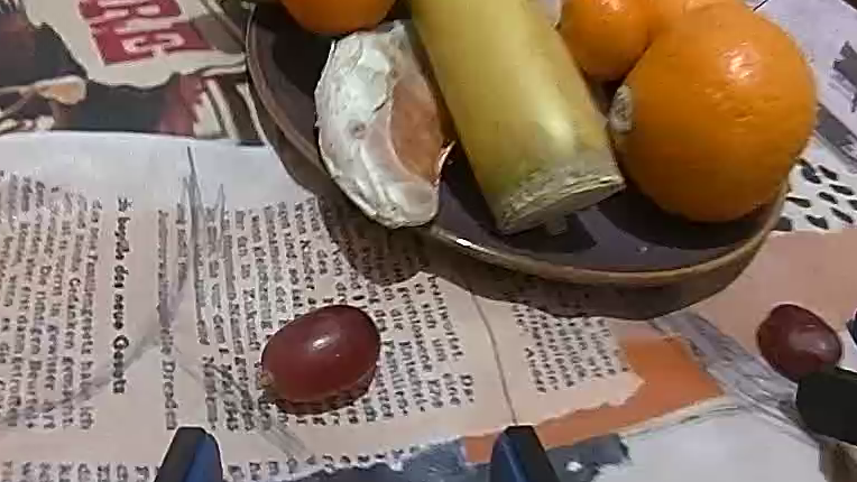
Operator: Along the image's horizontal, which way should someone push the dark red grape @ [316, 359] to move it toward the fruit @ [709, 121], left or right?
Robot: Right
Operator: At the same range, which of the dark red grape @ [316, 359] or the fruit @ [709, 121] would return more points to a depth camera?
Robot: The fruit
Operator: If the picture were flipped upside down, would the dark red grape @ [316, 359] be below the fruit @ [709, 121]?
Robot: No
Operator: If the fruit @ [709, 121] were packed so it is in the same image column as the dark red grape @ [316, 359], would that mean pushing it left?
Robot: Yes
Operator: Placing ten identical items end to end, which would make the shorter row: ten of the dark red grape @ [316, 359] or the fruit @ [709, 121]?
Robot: The dark red grape
